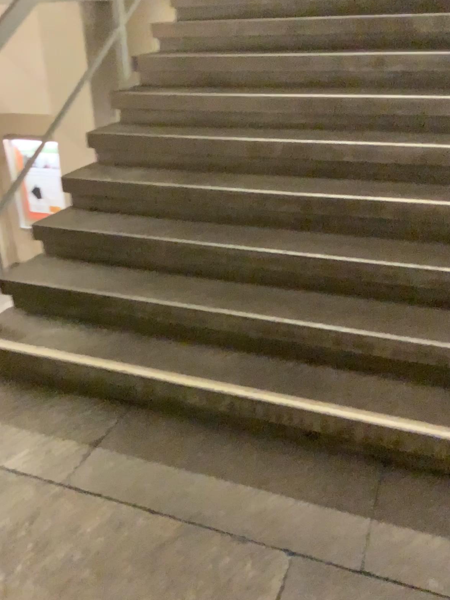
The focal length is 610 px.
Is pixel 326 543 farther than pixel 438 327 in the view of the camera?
No

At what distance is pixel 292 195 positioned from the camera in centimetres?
270

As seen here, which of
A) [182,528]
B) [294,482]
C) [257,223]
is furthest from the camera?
[257,223]

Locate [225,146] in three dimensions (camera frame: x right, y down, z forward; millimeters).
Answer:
(4, -764, 3006)

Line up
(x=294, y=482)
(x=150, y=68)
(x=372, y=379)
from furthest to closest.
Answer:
(x=150, y=68)
(x=372, y=379)
(x=294, y=482)

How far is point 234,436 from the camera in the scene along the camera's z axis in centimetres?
216

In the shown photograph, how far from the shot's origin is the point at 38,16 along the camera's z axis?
14.2 feet

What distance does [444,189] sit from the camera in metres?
2.62

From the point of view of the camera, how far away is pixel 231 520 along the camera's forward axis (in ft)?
5.94

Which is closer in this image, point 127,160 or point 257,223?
point 257,223

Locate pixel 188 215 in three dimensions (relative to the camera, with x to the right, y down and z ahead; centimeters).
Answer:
(-17, -40, 285)

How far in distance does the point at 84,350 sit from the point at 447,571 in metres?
1.50

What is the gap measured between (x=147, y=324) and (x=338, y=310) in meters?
0.79

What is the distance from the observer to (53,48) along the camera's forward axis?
4.42m

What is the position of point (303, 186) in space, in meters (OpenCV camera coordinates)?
(0.35, -0.51, 2.74)

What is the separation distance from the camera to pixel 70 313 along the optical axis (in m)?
2.67

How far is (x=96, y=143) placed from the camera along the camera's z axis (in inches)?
127

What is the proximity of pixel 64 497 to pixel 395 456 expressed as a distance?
1.09 meters

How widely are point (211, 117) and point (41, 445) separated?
6.35 feet

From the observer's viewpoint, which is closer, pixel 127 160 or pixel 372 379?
pixel 372 379

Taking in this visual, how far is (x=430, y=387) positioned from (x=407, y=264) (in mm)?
498

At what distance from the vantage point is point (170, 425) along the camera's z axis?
7.32 feet

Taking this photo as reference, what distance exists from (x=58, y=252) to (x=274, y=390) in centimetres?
135
